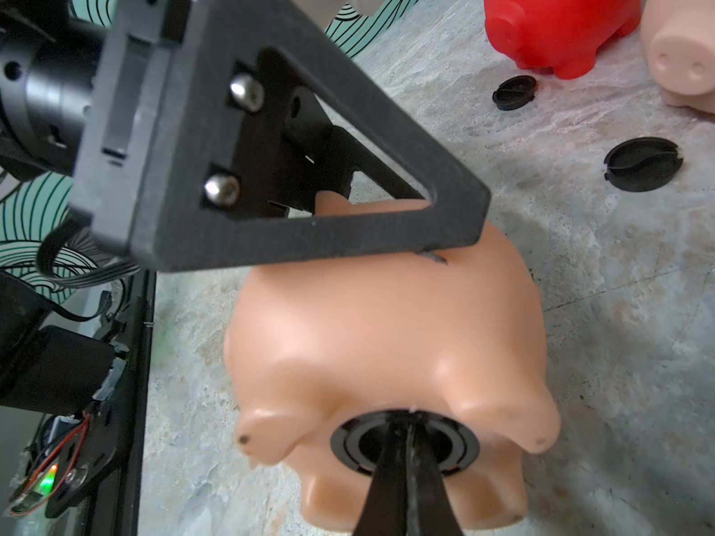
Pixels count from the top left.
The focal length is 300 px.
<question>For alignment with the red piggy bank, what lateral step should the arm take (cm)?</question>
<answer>right by 9cm</answer>
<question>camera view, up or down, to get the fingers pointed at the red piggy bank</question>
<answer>up</answer>
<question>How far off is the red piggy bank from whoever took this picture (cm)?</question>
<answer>20cm</answer>
